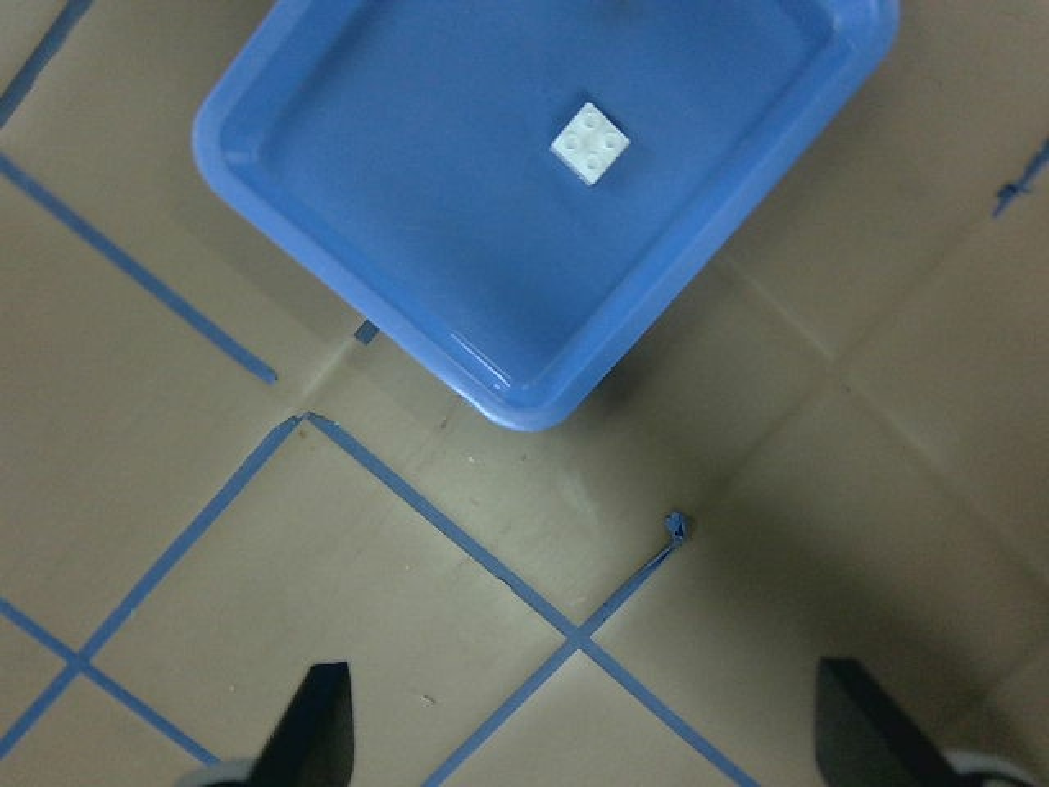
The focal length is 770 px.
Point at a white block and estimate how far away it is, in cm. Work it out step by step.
Pixel: (592, 143)
Edges: (568, 167), (609, 122)
Apparent size = sqrt((609 - 568)^2 + (167 - 122)^2) = 61 px
True size: about 3.3 cm
Distance = focal length * true size / apparent size = 770 * 3.3 / 61 = 41.7 cm
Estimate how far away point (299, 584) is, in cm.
51.2
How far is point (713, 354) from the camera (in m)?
0.484
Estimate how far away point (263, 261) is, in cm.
45.2
